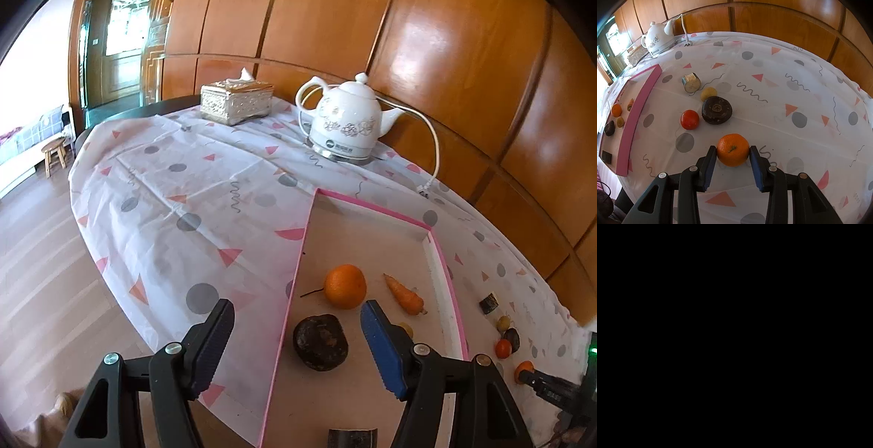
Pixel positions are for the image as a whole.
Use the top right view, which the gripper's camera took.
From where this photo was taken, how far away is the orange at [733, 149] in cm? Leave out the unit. 10.6
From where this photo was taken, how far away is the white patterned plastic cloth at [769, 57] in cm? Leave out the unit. 21.9
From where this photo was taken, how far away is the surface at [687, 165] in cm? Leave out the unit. 12.4
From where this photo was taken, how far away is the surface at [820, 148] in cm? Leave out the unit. 12.3
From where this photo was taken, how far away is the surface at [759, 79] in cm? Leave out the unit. 19.8
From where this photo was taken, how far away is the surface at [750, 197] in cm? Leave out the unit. 10.2
